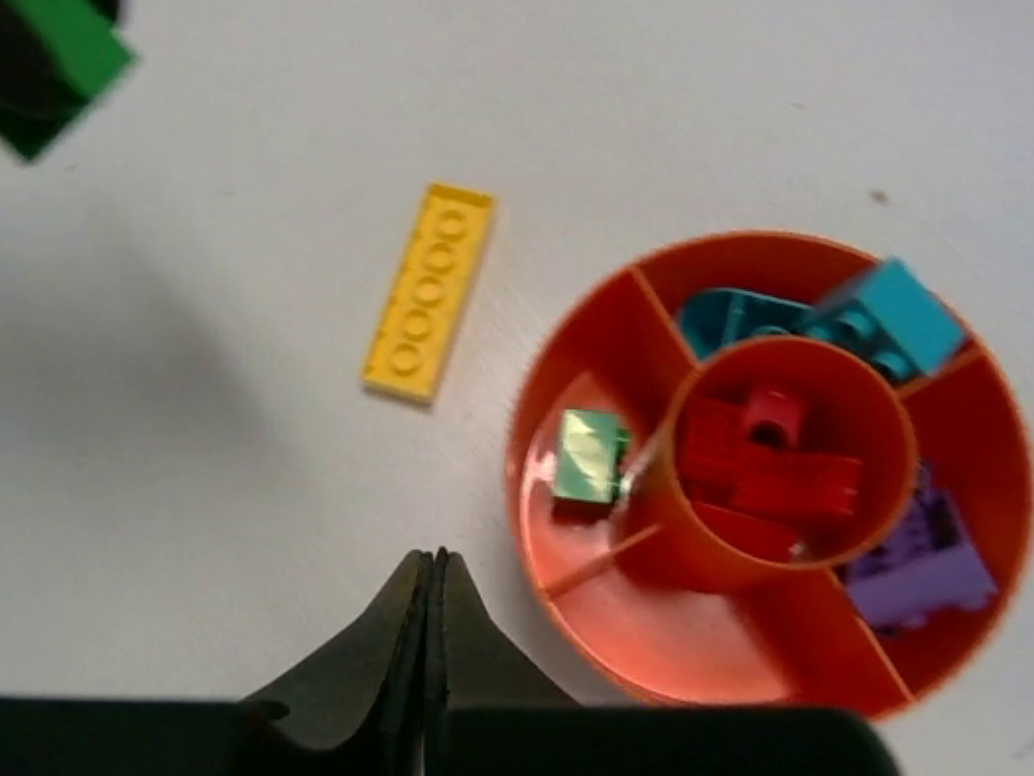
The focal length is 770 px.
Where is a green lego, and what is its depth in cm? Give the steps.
Pixel: (591, 434)
Edge pixels: (582, 507), (598, 412)
Apparent span = sqrt((598 - 582)^2 + (507 - 412)^2) = 96 px
True span ≈ 3.3 cm
Distance from the camera = focal length * true span / apparent span = 770 * 3.3 / 96 = 26.5 cm
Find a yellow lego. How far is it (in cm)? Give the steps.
Pixel: (412, 343)
Edge pixels: (395, 280), (464, 303)
Apparent span = sqrt((464 - 395)^2 + (303 - 280)^2) = 73 px
True span ≈ 3.3 cm
Distance from the camera = focal length * true span / apparent span = 770 * 3.3 / 73 = 34.8 cm
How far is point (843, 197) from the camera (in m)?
0.333
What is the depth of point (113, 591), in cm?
32.9
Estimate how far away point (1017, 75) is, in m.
0.336
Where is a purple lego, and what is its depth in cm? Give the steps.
Pixel: (928, 570)
Edge pixels: (849, 592), (965, 534)
Apparent span = sqrt((965 - 849)^2 + (592 - 534)^2) = 130 px
True span ≈ 3.2 cm
Distance from the camera = focal length * true span / apparent span = 770 * 3.2 / 130 = 19.0 cm
